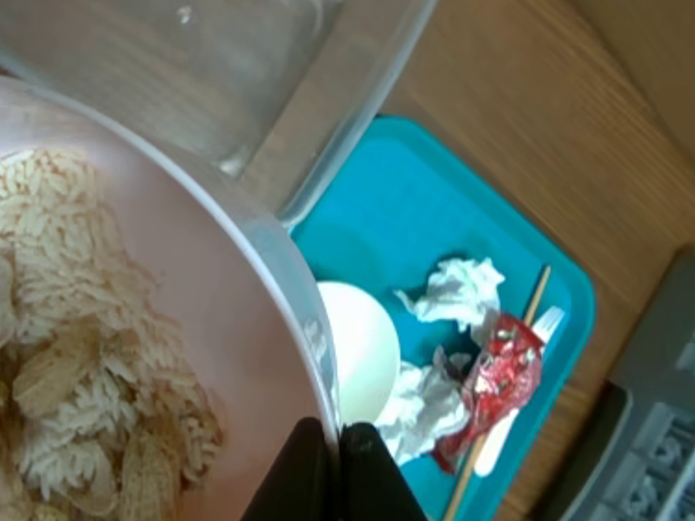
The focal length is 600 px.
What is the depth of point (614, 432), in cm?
54.5
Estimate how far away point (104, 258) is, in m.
0.127
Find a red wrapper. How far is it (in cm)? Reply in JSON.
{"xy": [501, 382], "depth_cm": 44.9}
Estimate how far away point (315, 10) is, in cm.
40.5
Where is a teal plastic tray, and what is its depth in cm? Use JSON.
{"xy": [410, 212], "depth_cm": 45.7}
